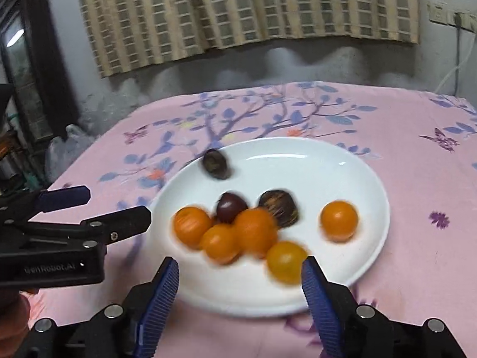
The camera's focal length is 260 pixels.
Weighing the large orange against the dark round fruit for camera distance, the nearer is the large orange.
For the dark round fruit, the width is 3 centimeters.
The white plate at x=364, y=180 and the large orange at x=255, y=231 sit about 14 centimeters from each other.
